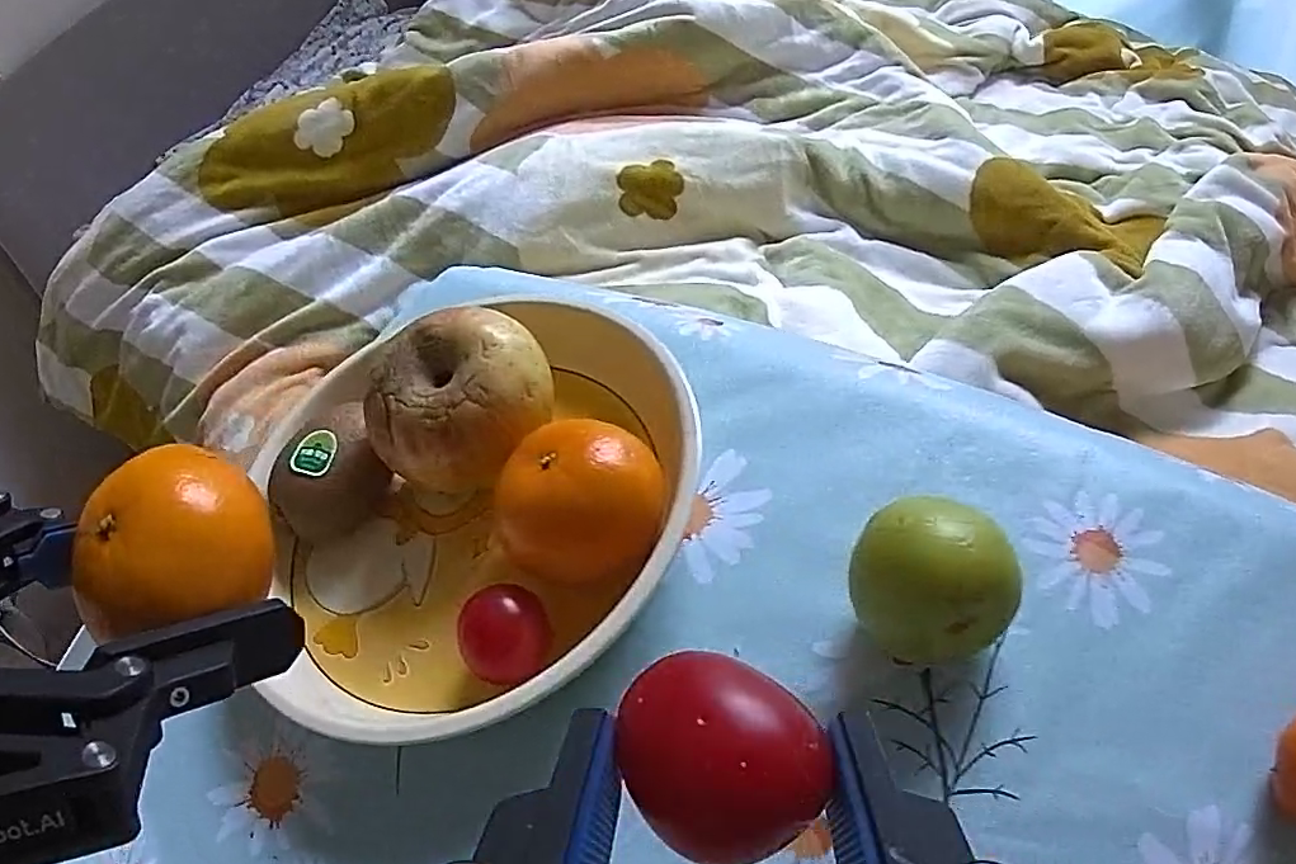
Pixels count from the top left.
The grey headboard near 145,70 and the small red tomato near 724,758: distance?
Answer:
54.2in
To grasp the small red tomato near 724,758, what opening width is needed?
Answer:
1.3in
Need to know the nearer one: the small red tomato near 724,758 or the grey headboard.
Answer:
the small red tomato
